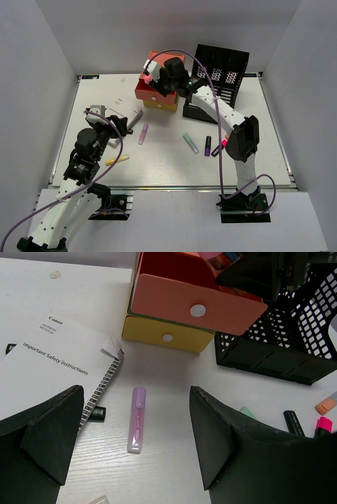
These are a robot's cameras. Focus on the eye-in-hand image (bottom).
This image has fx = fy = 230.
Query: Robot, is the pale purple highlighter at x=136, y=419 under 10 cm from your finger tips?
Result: Nope
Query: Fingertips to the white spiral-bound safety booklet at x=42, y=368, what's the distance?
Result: Roughly 30.5 cm
